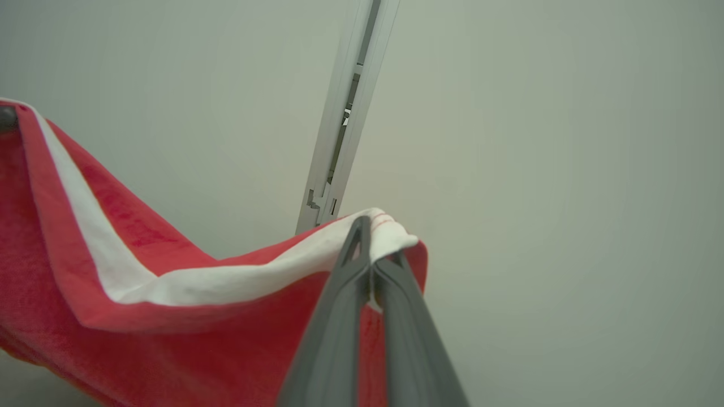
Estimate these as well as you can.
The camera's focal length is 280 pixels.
Question: How far is the point at (289, 55) away from the point at (115, 68)? [cm]
Answer: 43.3 cm

Question: What's farther from the viewpoint: the point at (289, 55) or the point at (115, 68)?
Answer: The point at (115, 68)

Question: what is distance of the point at (550, 42) to the camera
[cm]
Answer: 44.4 cm

Question: Estimate how far from the lens the point at (518, 374) is. [cm]
Answer: 56.5 cm

Question: Measure the straight-line distance from the point at (560, 186) to the point at (569, 98). [cm]
Answer: 14.7 cm

